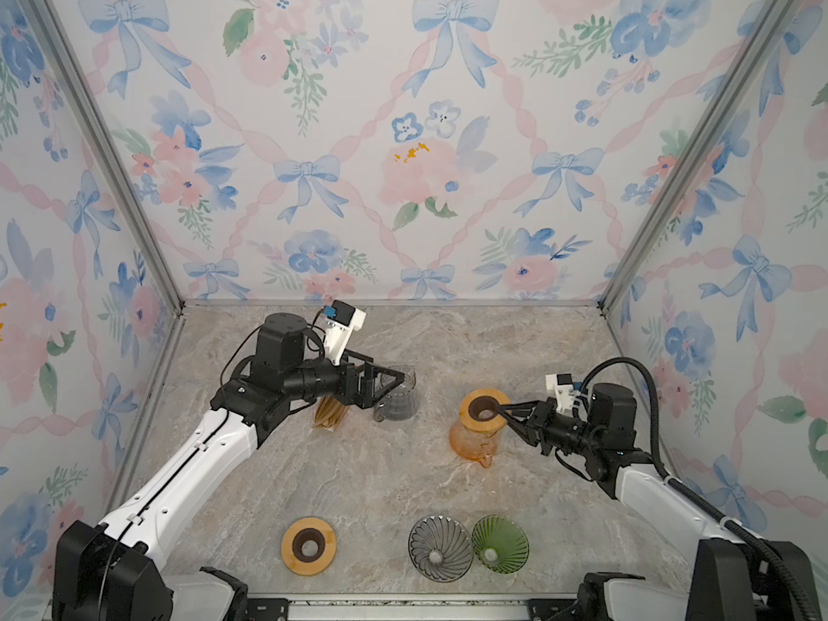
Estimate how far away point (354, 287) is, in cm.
126.0
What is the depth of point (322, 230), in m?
1.113
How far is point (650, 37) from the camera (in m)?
0.804
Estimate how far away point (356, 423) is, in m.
1.007
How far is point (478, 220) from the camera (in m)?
1.095
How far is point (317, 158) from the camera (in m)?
0.978
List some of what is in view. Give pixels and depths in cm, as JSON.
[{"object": "coffee filter pack orange clip", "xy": [329, 413], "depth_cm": 97.0}, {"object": "orange glass carafe", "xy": [470, 448], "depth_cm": 97.3}, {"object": "green glass dripper", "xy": [501, 542], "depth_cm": 82.6}, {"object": "grey glass dripper", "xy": [440, 548], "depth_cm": 81.4}, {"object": "grey glass carafe", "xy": [402, 403], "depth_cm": 97.2}, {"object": "wooden dripper ring", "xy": [309, 545], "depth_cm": 83.6}]
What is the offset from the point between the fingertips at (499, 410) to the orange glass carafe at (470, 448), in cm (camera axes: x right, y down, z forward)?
-2.9, 9.8, 11.7
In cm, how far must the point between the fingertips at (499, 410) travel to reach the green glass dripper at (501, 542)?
24.1
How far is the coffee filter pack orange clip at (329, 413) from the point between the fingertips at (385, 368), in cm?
27.6
